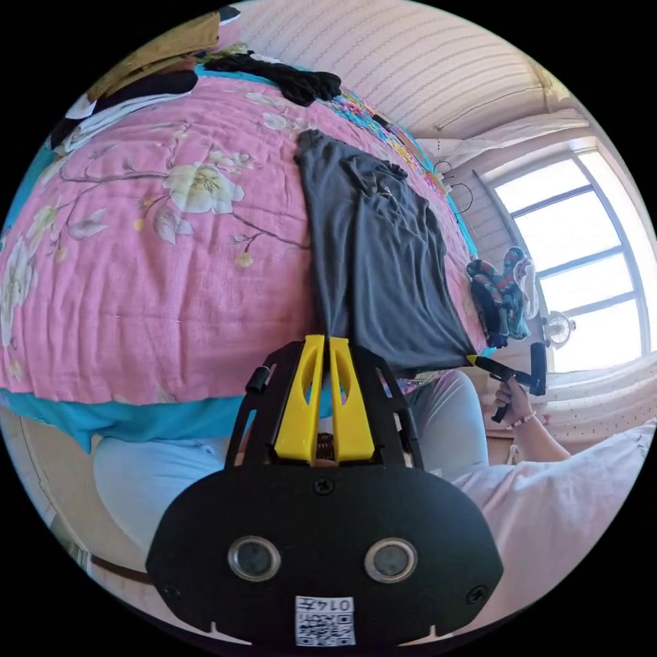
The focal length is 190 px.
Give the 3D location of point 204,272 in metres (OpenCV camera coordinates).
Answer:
(-0.129, -0.064, 0.165)

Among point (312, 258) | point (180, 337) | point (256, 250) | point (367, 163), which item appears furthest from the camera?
point (367, 163)

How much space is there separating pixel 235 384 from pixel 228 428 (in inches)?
3.24

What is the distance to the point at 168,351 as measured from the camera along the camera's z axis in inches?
5.44

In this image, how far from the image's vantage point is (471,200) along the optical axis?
1.42m

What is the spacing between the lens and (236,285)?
0.600ft

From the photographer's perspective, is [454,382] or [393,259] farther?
[454,382]

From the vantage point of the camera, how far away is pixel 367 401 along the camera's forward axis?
3.11 inches

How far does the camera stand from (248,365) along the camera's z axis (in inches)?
7.22

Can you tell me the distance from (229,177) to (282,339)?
23.4cm

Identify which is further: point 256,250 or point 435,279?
point 435,279

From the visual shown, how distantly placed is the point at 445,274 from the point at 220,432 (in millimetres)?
659

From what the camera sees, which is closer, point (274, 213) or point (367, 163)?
point (274, 213)

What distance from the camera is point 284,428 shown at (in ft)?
0.22

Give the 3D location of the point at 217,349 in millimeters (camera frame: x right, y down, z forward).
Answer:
(-110, 14, 168)

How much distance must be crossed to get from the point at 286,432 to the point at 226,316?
0.15m

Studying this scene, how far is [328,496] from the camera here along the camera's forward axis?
43 millimetres

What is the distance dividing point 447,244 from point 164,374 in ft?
2.91

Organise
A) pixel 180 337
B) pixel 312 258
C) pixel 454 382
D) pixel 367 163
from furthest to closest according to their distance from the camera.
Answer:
pixel 454 382 → pixel 367 163 → pixel 312 258 → pixel 180 337

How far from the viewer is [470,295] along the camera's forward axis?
0.67 m

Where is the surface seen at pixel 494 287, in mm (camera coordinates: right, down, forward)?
(675, -198, 611)

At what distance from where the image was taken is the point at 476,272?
686mm

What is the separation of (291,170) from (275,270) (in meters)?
0.22
